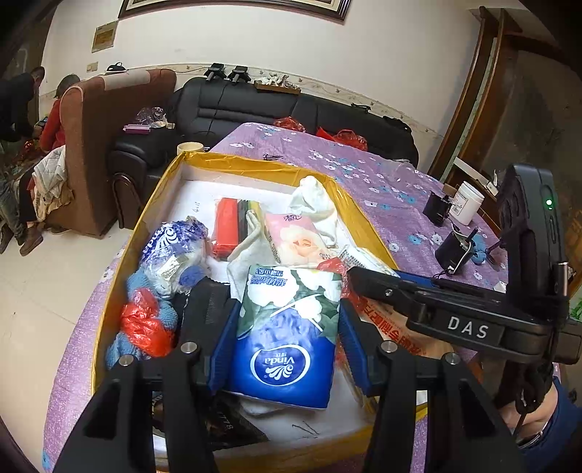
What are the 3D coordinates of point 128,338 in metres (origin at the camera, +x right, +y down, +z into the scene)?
(-0.089, 0.052, 0.091)

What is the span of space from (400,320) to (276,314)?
0.274 ft

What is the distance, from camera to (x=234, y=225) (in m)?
0.21

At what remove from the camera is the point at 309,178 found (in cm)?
30.3

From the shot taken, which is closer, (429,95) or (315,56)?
(315,56)

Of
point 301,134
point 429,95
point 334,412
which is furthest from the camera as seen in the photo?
point 429,95

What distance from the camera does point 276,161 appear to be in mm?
428

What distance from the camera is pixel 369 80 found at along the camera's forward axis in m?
1.33

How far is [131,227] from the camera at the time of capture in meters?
1.13

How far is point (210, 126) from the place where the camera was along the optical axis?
125.8cm

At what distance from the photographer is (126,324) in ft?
0.32

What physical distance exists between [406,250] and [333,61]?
168.2 cm

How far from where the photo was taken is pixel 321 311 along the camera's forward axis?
0.343 ft

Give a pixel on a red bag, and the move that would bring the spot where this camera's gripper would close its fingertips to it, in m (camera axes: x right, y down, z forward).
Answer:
[144,326], offset (-0.081, 0.011, -0.030)

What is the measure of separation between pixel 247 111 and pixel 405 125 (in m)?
1.26

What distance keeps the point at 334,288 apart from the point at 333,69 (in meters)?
1.81

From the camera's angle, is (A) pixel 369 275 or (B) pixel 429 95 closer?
(A) pixel 369 275

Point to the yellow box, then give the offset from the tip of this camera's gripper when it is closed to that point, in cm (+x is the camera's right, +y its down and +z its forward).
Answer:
(152, 203), offset (-12.2, -7.1, 3.9)

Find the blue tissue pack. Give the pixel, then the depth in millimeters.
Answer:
(287, 328), 100 millimeters

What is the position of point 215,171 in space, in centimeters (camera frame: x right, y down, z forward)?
(-10.1, -9.9, 28.0)
